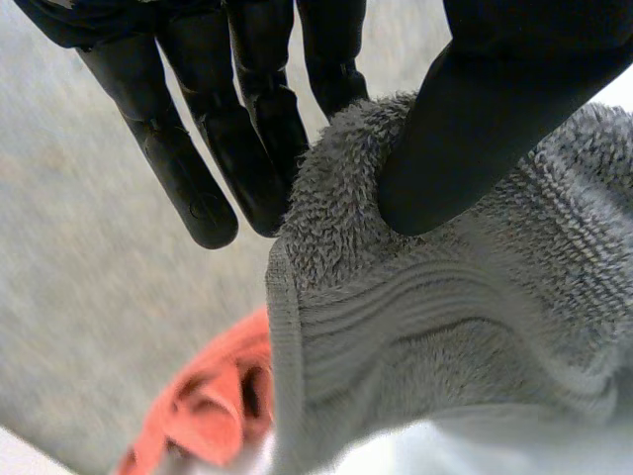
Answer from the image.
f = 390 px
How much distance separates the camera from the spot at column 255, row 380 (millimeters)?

Roughly 456 millimeters from the viewpoint.

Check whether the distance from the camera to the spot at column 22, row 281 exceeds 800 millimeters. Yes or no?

no

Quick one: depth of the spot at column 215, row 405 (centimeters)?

It's 41.5 centimeters away.

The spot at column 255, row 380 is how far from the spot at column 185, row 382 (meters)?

About 0.079 meters, straight-line.

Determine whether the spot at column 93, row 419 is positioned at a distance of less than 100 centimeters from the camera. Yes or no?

yes

